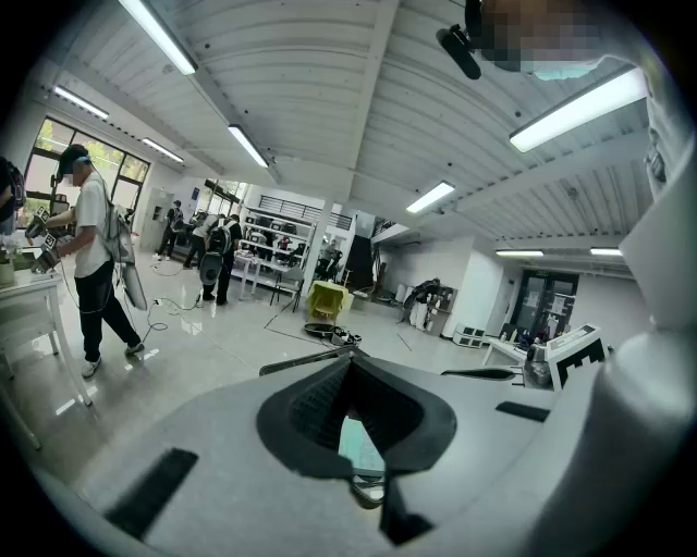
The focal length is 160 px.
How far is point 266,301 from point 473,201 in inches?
160.76

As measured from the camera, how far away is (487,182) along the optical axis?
175.6cm

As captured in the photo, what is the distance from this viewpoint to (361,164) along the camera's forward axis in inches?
98.22

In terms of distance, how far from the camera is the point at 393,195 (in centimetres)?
328.9

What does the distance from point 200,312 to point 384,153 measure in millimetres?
3402

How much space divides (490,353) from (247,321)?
3.24 meters

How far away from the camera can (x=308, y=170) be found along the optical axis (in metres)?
3.08

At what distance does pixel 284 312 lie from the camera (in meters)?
2.73

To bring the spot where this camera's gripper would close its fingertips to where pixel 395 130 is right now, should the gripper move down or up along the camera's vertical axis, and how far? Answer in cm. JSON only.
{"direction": "up", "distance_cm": 180.5}

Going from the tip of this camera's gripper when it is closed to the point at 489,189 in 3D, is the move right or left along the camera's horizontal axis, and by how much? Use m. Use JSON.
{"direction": "right", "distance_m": 2.087}

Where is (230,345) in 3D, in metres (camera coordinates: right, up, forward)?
(-1.238, -0.733, 1.438)

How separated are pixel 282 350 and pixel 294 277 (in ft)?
5.38

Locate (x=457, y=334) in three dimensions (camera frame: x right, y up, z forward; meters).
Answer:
(2.705, -1.449, 3.494)

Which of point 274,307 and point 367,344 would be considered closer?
point 367,344

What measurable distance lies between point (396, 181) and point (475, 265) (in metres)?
2.82

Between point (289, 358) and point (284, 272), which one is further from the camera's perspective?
point (284, 272)

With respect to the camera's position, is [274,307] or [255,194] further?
[255,194]

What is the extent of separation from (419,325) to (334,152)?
4252 mm

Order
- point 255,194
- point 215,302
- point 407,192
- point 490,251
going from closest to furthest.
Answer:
point 215,302 → point 407,192 → point 490,251 → point 255,194

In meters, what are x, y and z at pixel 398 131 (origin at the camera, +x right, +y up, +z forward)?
(0.599, 1.747, 1.550)

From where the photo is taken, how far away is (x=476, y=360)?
2.63 meters

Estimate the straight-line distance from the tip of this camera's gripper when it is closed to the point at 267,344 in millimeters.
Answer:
2005

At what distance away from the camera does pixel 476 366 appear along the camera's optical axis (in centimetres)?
239.1

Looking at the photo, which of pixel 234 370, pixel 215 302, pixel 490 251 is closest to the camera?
pixel 234 370

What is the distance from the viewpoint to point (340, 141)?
200.8cm

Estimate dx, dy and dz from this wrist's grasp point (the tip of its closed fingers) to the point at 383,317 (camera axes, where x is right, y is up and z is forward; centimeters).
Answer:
(93.9, -104.1, 412.5)

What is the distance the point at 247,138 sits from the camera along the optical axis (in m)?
1.69
